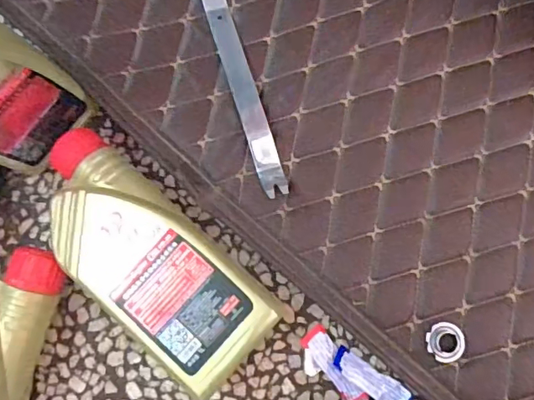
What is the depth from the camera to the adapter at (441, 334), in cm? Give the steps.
Edges: (445, 321), (445, 364)
Physical size across the view ≈ 3.6 cm
Apparent size = 364 - 321 = 43 px
Focal length ≈ 520 px
Depth = focal length * physical size / apparent size = 520 * 3.6 / 43 = 43.5 cm
